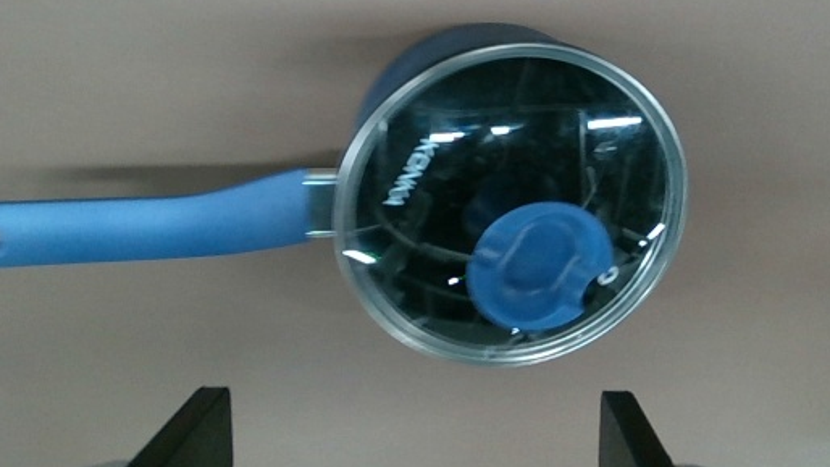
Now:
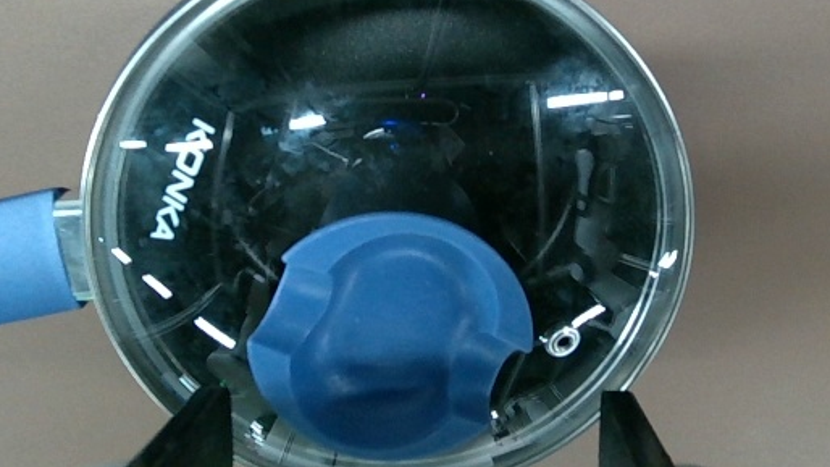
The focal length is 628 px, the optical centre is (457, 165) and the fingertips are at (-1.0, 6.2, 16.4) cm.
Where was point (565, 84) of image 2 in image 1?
[604, 115]
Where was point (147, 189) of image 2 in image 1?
[382, 176]
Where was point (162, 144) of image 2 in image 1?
[396, 150]
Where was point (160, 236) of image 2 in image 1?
[392, 203]
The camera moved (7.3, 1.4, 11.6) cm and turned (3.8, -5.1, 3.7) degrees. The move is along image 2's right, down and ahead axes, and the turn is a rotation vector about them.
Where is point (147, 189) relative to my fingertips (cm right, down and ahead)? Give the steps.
In image 1: (382, 176)
Lens distortion: small
Corrected for the turn = (382, 176) rotated by (-3.8, 5.1, -3.7) degrees = (440, 221)
Disparity in x = 440 - 147 = 293 px
Pixels from centre = 440 - 457 = -17 px
Depth = (focal length * move right - pixels from centre * move ahead) / disparity = (628 * 7.3 - (-17) * 11.6) / 293 = (4584.4 - (-197.2)) / 293 = 4781.6 / 293 = 16.3 cm
Right of the camera = (x - centre x) * depth / focal length = (147 - 457) * 16.3 / 628 = -8.0 cm
Down from the camera = (y - centre y) * depth / focal length = (189 - 165) * 16.3 / 628 = 0.6 cm
Offset = (right, down, depth) - fingertips = (-8.0, 0.6, 16.3) - (-1.0, 6.2, 16.4) = (-7.0, -5.6, -0.1) cm
Between the fingers? no
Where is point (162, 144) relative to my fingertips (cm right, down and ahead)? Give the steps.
In image 1: (396, 150)
Lens distortion: small
Corrected for the turn = (396, 150) rotated by (-3.8, 5.1, -3.7) degrees = (453, 194)
Disparity in x = 453 - 162 = 291 px
Pixels from centre = 453 - 457 = -4 px
Depth = (focal length * move right - pixels from centre * move ahead) / disparity = (628 * 7.3 - (-4) * 11.6) / 291 = (4584.4 - (-46.4)) / 291 = 4630.8 / 291 = 15.9 cm
Right of the camera = (x - centre x) * depth / focal length = (162 - 457) * 15.9 / 628 = -7.5 cm
Down from the camera = (y - centre y) * depth / focal length = (144 - 165) * 15.9 / 628 = -0.5 cm
Offset = (right, down, depth) - fingertips = (-7.5, -0.5, 15.9) - (-1.0, 6.2, 16.4) = (-6.5, -6.7, -0.5) cm
Between the fingers? no
